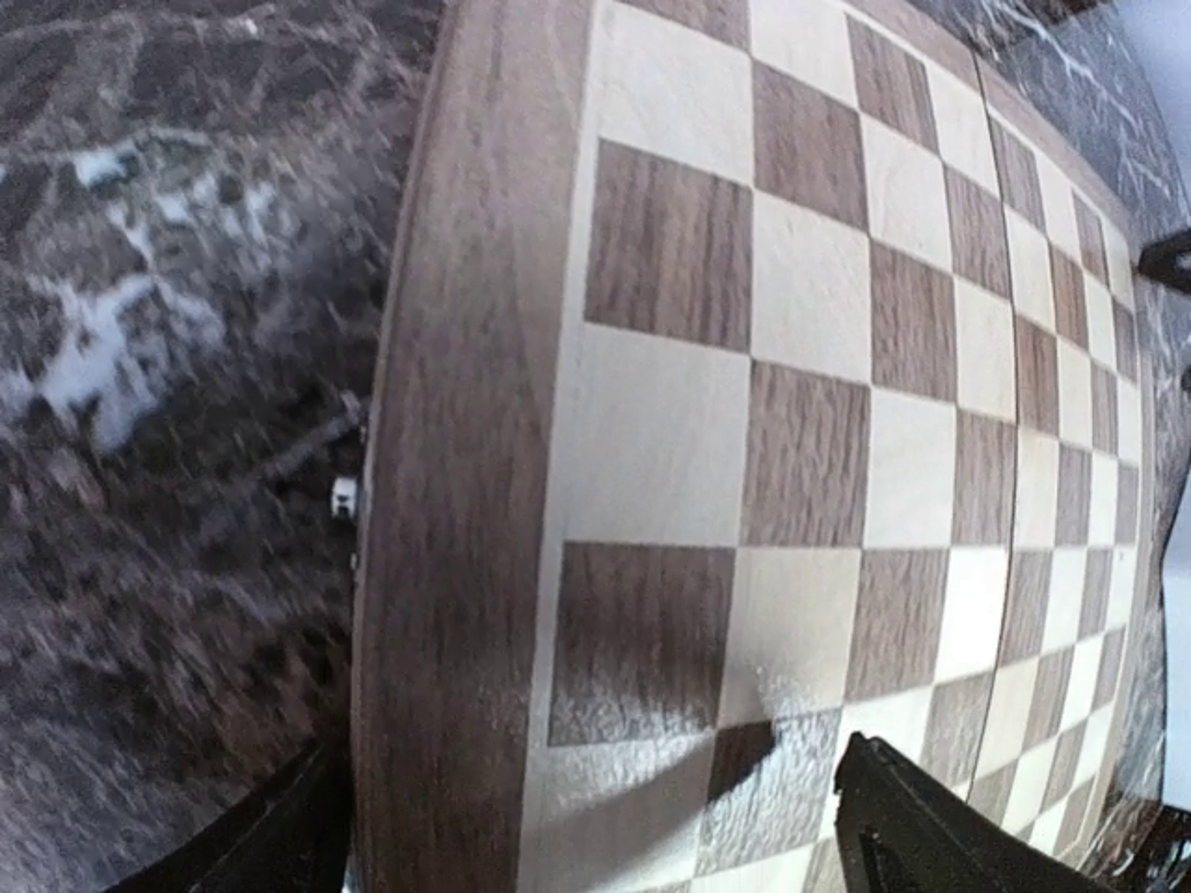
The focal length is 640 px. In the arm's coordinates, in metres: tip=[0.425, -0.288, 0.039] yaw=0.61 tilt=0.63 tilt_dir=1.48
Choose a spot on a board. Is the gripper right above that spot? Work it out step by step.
Board: at (819, 373)
Spot straight below the gripper: (594, 787)
Gap right in the image ≈ 0.043 m
Gap up in the image ≈ 0.067 m
Image right, in the arm's axes = (cos(yaw), sin(yaw)) = (cos(0.61), sin(0.61)) = (0.820, 0.573)
Image up, in the arm's axes = (-sin(yaw), cos(yaw)) = (-0.573, 0.820)
Move = gap right · image right + gap up · image up = 0.043 · (0.820, 0.573) + 0.067 · (-0.573, 0.820) = (-0.003, 0.080) m
Goal = tip + move = (0.425, -0.288) + (-0.003, 0.080) = (0.422, -0.208) m
Length of the move = √((-0.003)² + 0.080²) = 0.080 m
Lined up (within 0.02 m)? 0.080 ≥ 0.02, so no
